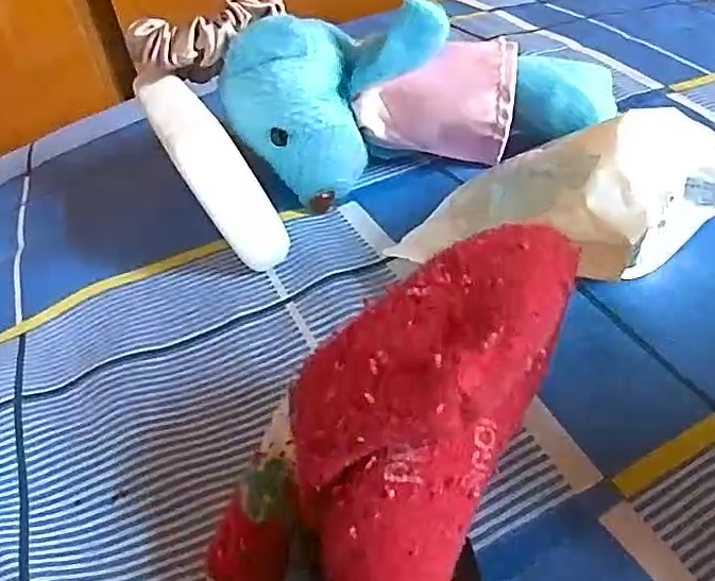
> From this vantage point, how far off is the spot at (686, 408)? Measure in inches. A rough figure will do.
6 inches
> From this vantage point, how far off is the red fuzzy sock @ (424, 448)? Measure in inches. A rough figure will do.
4 inches
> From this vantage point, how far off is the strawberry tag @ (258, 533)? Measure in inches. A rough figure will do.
4 inches
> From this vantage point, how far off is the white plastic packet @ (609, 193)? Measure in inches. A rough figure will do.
6 inches
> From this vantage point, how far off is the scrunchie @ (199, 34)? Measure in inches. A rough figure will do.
9 inches
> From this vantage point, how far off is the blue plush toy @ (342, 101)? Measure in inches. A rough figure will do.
9 inches
